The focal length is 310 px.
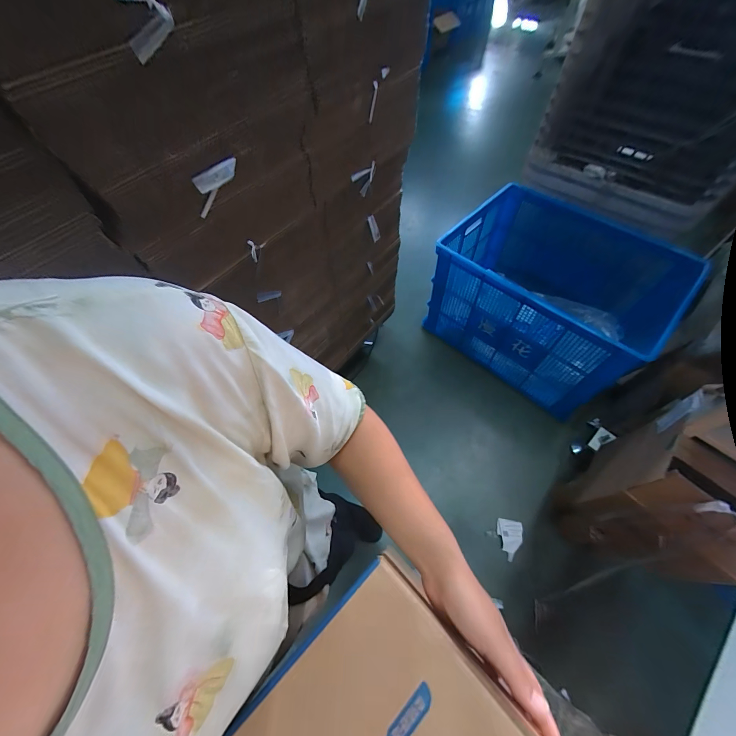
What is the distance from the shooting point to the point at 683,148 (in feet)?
3.286

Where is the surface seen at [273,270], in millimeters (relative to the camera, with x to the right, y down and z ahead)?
(-208, -214, 678)

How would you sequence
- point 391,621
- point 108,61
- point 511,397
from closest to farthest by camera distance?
point 391,621 → point 108,61 → point 511,397

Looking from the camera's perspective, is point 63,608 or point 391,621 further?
point 391,621

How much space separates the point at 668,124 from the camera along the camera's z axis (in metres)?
0.974

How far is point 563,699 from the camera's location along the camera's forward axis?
576mm

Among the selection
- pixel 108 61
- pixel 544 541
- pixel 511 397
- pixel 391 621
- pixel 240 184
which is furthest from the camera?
pixel 511 397

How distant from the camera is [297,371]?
24.0 centimetres

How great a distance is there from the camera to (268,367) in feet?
0.625

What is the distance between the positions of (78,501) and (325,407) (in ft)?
0.553

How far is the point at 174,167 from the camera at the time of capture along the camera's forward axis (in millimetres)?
405

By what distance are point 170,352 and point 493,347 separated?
4.462 ft

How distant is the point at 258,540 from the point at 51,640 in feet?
0.323

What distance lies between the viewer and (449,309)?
1.390 m

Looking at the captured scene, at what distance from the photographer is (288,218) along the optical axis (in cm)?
61.8

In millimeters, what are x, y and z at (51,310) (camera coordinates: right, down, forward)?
(-131, -24, 128)

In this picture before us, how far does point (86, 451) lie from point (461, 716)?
0.307 metres

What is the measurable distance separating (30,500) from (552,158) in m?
1.634

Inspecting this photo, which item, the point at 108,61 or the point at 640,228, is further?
the point at 640,228

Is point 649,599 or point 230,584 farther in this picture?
point 649,599

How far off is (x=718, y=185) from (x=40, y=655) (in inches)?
66.78

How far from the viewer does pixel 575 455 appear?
4.070 ft

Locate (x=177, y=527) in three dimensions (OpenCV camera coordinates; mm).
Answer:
(-96, 81, 156)
